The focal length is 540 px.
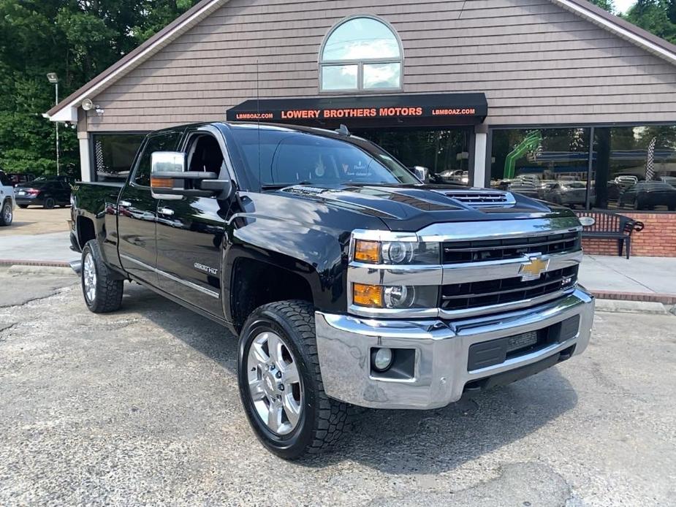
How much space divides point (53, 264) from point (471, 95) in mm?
8250

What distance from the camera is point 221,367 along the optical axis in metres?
4.34

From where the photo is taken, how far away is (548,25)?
33.9ft

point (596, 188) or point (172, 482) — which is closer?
point (172, 482)

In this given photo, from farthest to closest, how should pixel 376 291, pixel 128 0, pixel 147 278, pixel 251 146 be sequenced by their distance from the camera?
pixel 128 0 > pixel 147 278 > pixel 251 146 > pixel 376 291

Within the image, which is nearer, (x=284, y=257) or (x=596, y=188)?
(x=284, y=257)

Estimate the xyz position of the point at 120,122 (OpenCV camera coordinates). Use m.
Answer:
(-5.02, -3.04, 12.42)

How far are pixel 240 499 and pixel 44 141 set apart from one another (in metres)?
30.3

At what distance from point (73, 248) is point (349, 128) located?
625 centimetres

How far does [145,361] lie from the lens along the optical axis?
14.7 ft

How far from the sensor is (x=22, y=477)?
274 centimetres

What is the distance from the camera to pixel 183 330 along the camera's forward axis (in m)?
5.35

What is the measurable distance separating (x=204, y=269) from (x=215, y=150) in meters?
0.90

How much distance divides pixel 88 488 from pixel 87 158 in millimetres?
11713

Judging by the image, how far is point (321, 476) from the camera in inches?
110

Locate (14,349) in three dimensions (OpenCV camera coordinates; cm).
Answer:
(-286, 85, 475)

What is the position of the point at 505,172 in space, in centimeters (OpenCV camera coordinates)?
(340, -165, 1090)

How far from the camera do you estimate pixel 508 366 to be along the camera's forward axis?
8.98 ft

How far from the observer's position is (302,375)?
2.72 m

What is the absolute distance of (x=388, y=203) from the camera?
2770 mm

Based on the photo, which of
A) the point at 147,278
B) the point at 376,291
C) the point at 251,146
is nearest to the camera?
the point at 376,291

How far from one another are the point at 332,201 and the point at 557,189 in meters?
9.15

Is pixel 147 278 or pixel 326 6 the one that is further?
pixel 326 6
